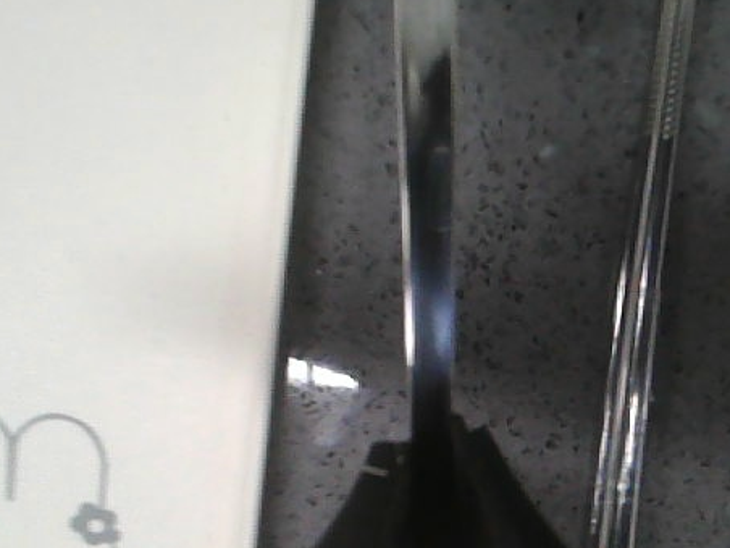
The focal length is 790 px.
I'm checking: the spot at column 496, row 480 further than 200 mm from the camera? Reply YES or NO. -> NO.
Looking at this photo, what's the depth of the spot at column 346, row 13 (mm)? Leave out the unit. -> 183
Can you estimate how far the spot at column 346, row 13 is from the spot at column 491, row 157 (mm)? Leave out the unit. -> 47
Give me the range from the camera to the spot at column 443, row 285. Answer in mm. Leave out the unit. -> 115
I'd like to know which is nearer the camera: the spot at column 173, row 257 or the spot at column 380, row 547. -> spot at column 380, row 547
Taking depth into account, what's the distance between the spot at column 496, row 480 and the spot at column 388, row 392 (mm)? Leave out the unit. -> 99
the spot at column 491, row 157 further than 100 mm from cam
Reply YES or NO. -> YES.
